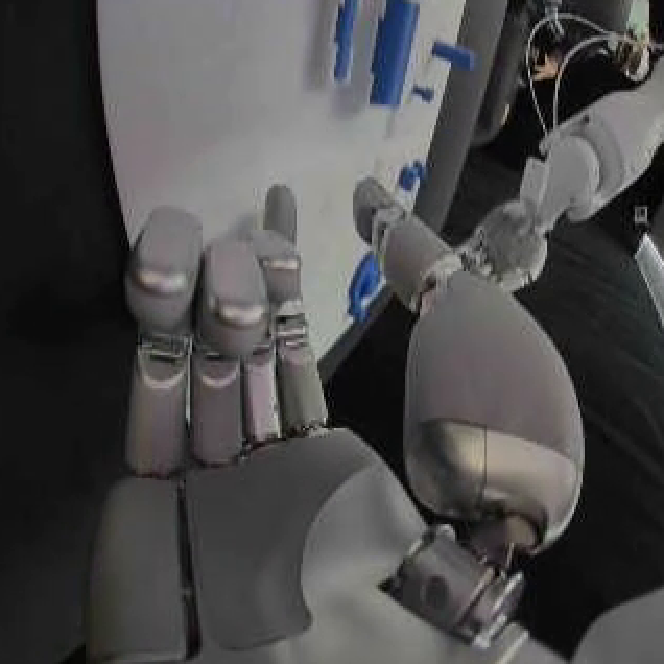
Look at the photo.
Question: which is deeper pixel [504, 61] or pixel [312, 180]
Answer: Comparing pixel [312, 180] and pixel [504, 61], the more distant object is pixel [504, 61].

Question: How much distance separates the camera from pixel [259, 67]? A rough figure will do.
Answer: Along the camera's viewing axis, pixel [259, 67] is 4 inches out.

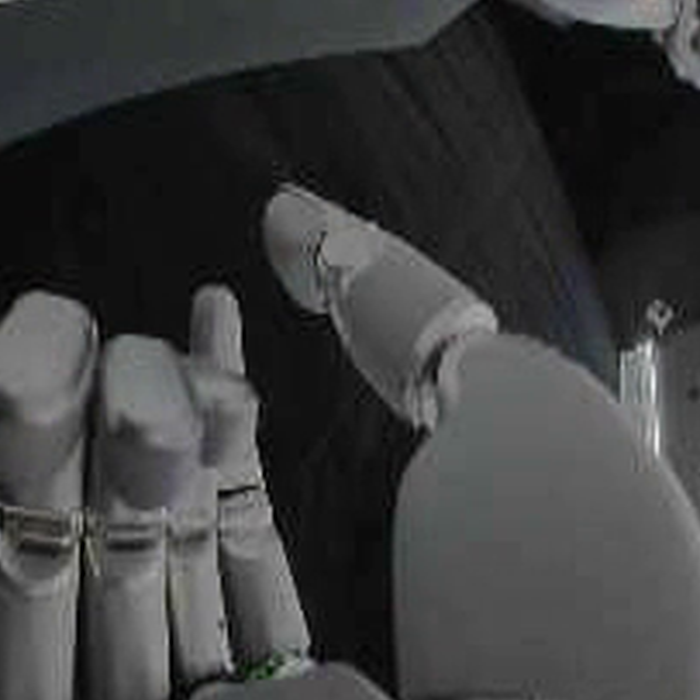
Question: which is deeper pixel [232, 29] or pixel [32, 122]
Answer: Comparing pixel [32, 122] and pixel [232, 29], the more distant object is pixel [232, 29].

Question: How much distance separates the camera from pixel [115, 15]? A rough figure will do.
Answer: Along the camera's viewing axis, pixel [115, 15] is 9 inches out.

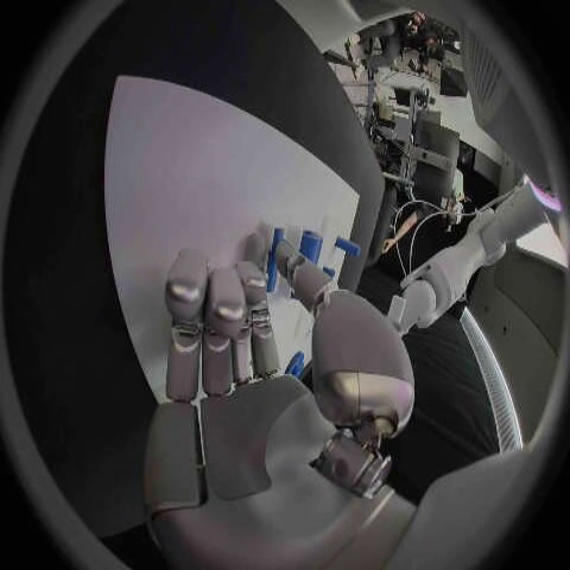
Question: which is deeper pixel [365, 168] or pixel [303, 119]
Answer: Comparing pixel [303, 119] and pixel [365, 168], the more distant object is pixel [365, 168].

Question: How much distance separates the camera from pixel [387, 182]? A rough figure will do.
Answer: Along the camera's viewing axis, pixel [387, 182] is 41 inches out.

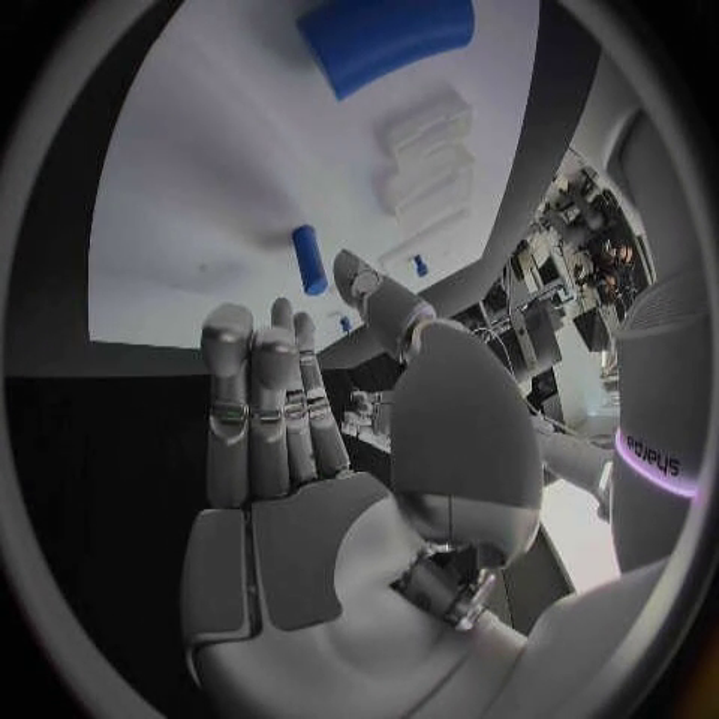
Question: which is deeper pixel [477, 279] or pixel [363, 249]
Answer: Comparing pixel [363, 249] and pixel [477, 279], the more distant object is pixel [477, 279].

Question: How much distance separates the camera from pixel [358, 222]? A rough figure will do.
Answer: Along the camera's viewing axis, pixel [358, 222] is 6 inches out.

